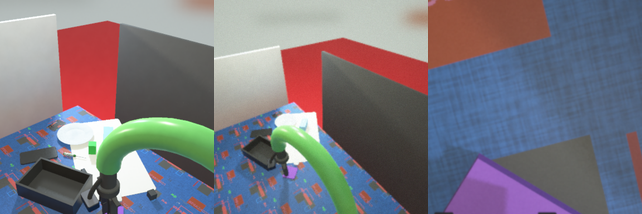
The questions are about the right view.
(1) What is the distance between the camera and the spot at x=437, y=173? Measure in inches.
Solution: The depth is 4.4 in.
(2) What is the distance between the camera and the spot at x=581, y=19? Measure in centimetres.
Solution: 11.0 cm or so.
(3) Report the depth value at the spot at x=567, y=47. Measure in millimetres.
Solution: That's 111 mm.
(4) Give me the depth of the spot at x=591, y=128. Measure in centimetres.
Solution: Maybe 11.7 cm.
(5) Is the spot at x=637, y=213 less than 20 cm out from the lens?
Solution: yes
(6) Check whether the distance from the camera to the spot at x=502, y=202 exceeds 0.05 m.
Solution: yes
